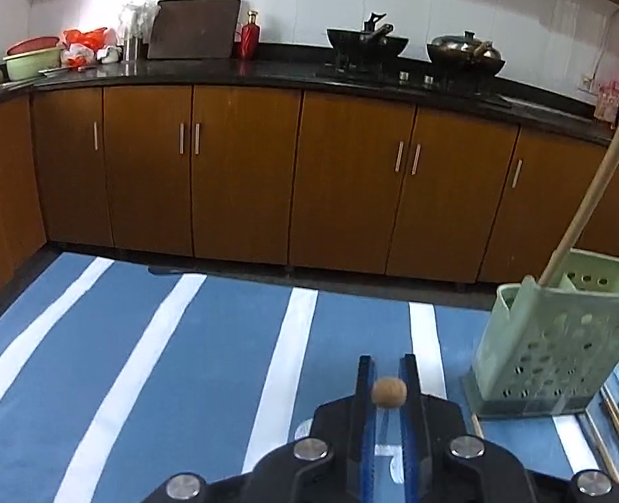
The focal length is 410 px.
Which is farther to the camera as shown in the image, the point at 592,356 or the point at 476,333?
the point at 476,333

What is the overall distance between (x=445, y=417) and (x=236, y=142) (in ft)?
4.57

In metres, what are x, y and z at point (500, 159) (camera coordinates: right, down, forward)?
(0.665, -0.338, 1.325)

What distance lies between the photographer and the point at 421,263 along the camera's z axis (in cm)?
156.5

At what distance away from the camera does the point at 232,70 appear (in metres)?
1.37

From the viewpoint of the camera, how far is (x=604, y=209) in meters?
1.36

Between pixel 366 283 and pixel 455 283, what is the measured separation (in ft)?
1.25

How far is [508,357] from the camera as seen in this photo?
27.6 cm

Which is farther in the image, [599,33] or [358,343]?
[599,33]

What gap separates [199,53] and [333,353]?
68.38 inches

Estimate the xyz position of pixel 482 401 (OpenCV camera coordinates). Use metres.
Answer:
(0.141, 0.126, 0.305)

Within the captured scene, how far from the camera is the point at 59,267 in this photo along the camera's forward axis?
1.506 ft

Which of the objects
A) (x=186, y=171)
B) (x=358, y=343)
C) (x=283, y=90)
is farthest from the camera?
(x=186, y=171)

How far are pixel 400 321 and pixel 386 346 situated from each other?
4.6 centimetres

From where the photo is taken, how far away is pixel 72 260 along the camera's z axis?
475 mm

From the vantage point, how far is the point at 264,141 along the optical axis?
137.4cm

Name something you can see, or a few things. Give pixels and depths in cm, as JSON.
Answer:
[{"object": "green perforated utensil holder", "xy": [557, 351], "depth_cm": 26.9}, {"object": "wooden chopstick", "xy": [389, 392], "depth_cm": 11.5}, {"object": "blue striped tablecloth", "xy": [134, 381], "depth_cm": 32.6}]

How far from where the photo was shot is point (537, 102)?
1697 millimetres
